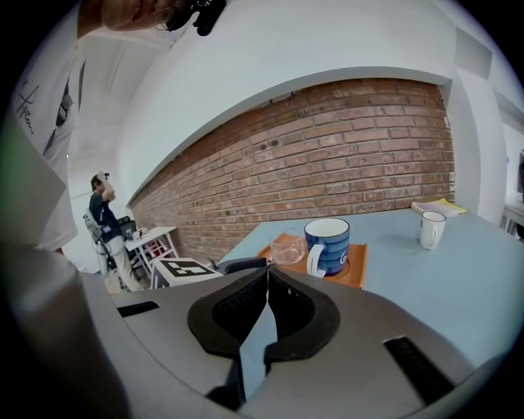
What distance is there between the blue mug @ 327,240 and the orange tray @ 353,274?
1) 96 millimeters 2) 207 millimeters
1)
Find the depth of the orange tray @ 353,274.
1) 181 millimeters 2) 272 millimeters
1)
